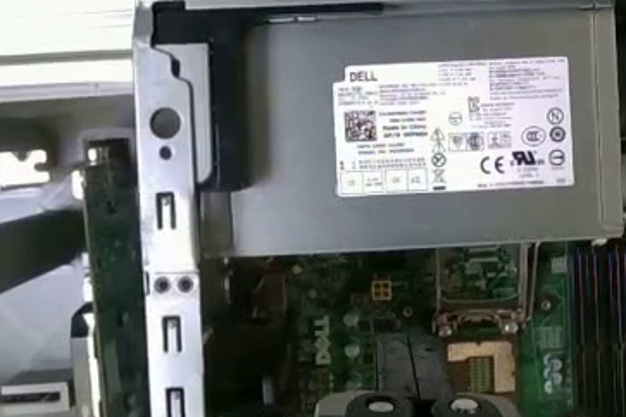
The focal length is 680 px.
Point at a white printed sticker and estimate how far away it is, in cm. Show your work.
Position in the image: (457, 124)
Edge pixels: (336, 132), (570, 121)
Apparent span = sqrt((570 - 336)^2 + (132 - 121)^2) = 234 px
Physical span ≈ 7.7 cm
Distance = focal length * physical span / apparent span = 680 * 7.7 / 234 = 22.4 cm
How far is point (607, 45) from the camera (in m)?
0.224
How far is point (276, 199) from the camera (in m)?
0.222
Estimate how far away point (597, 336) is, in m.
0.363
